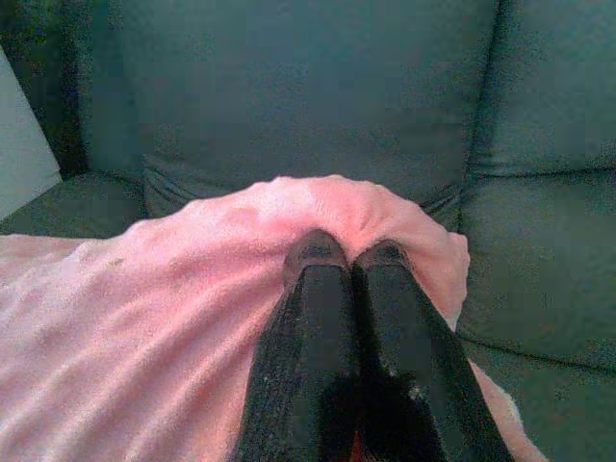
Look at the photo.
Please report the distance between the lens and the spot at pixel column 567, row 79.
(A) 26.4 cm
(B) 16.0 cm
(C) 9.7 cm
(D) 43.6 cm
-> D
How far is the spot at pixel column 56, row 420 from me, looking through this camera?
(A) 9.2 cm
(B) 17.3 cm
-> A
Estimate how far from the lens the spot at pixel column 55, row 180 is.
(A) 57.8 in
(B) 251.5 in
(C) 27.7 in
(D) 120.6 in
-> C
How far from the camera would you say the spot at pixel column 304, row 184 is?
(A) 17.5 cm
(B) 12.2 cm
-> B
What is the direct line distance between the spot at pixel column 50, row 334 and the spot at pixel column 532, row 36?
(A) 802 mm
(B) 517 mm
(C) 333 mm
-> B
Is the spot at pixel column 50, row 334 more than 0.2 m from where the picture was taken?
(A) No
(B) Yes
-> A
